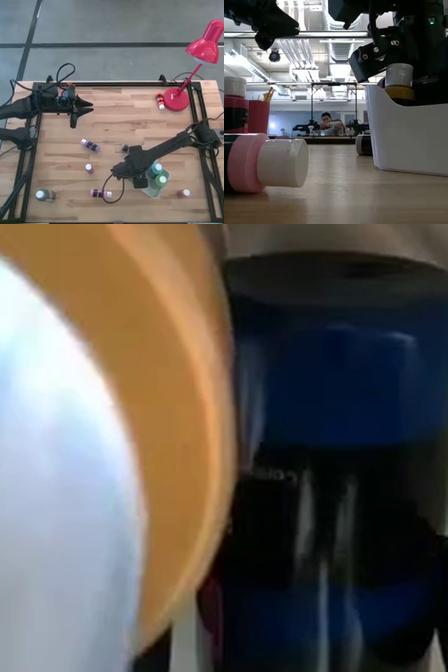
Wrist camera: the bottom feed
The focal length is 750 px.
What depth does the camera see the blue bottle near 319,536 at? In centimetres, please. It's about 8.5 centimetres away.
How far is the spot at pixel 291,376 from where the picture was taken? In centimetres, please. 8.0 centimetres from the camera.
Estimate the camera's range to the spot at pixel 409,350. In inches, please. Somewhere near 3.2 inches.
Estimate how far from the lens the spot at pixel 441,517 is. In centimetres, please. 9.1 centimetres, roughly.
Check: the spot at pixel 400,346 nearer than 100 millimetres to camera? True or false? True.
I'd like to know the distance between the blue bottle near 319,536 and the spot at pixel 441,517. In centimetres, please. Looks like 1.7 centimetres.
